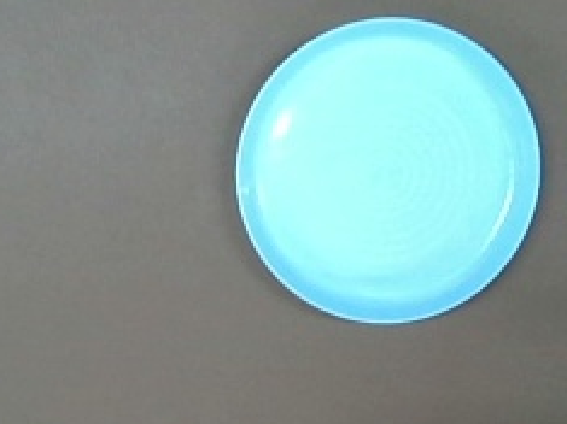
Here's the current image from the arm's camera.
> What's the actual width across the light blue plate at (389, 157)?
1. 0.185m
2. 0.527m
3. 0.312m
1
